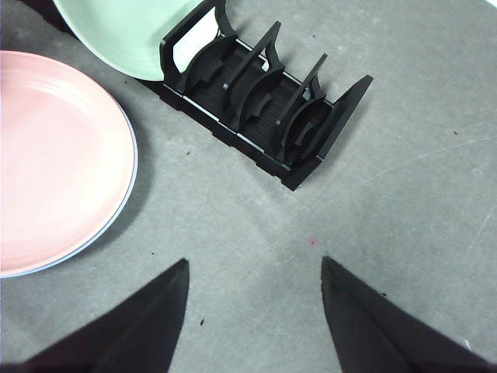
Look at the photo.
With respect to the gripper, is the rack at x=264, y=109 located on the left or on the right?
Right
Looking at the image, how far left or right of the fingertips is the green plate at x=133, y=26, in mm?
Left: 119 mm
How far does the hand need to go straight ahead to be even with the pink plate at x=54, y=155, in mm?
207 mm
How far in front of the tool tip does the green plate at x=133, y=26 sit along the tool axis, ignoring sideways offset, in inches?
10.7 in
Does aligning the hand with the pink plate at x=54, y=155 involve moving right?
Nope
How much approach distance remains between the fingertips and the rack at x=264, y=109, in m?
0.292 m
